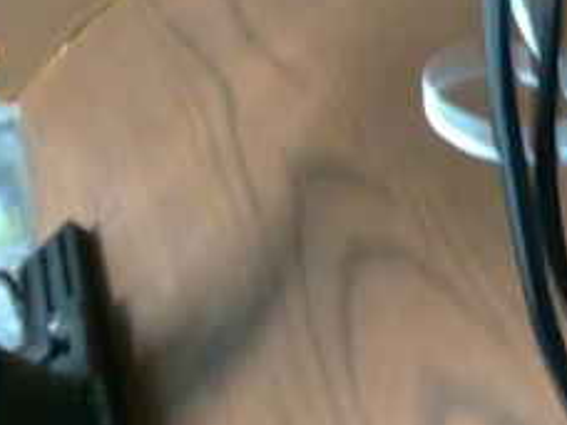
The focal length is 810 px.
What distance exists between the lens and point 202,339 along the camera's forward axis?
494mm

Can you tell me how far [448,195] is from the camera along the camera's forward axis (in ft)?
1.37

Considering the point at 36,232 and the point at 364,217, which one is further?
the point at 36,232

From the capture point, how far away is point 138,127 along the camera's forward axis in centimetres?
71.3

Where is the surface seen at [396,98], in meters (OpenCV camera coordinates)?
(0.071, -0.070, 0.495)

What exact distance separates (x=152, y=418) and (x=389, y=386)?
0.17 m

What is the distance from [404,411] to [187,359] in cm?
17.0

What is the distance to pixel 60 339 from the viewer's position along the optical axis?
0.54 m

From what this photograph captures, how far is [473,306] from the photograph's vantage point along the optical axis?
367 mm

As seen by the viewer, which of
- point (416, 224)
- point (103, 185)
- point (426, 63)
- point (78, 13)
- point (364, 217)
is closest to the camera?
point (416, 224)

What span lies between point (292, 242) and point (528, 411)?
20.4cm

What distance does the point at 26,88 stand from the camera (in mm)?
964

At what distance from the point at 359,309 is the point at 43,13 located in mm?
645

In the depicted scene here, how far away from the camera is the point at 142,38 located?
81.8 cm

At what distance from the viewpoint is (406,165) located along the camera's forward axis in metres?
0.45

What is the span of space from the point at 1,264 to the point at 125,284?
0.54 m

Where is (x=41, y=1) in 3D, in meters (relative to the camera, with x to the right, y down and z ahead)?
(-0.250, -0.224, 0.923)

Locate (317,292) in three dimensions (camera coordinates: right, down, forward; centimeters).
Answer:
(2.0, 4.4, 44.8)

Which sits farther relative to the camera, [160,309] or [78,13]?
[78,13]

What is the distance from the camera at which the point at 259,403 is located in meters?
0.43

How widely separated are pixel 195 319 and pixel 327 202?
0.11m

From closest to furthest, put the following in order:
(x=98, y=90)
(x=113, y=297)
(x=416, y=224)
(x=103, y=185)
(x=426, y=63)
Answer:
1. (x=416, y=224)
2. (x=426, y=63)
3. (x=113, y=297)
4. (x=103, y=185)
5. (x=98, y=90)

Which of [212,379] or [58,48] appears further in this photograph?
[58,48]
